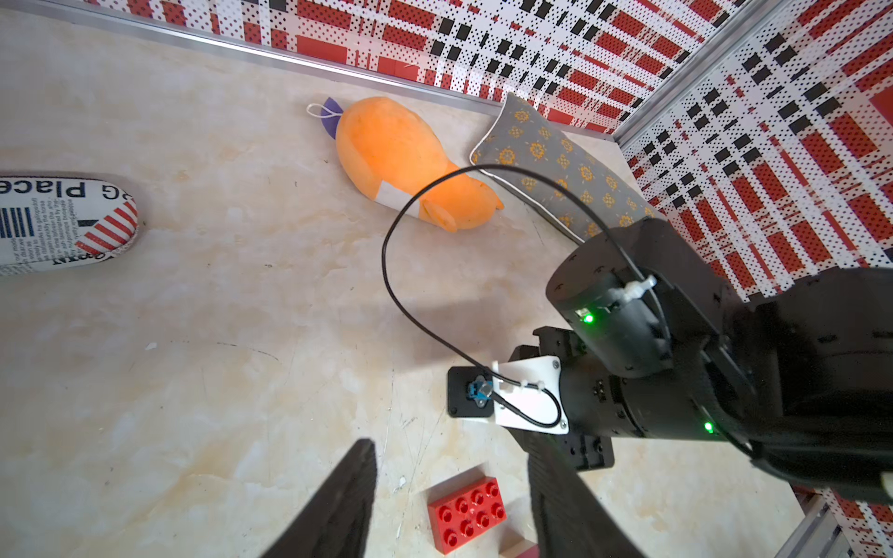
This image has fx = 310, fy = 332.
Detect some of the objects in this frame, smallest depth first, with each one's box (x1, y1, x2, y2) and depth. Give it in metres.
1. red toy brick: [428, 478, 506, 555], 0.263 m
2. orange plush toy: [323, 97, 504, 232], 0.305 m
3. gray patterned pillow: [470, 94, 663, 243], 0.470 m

